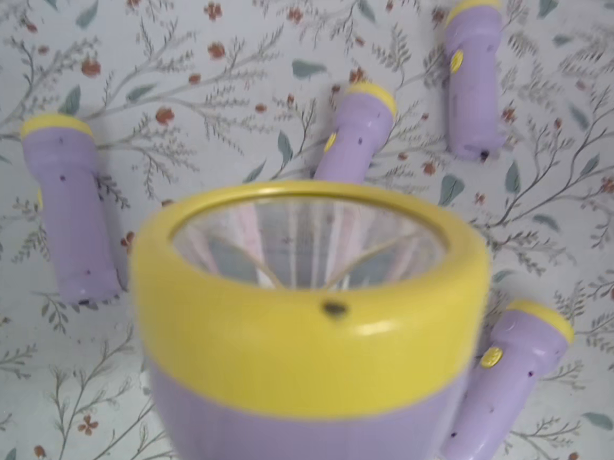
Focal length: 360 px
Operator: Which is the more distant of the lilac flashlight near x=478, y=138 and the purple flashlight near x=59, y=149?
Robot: The lilac flashlight
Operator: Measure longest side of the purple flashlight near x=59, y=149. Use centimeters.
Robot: ~11.9 cm
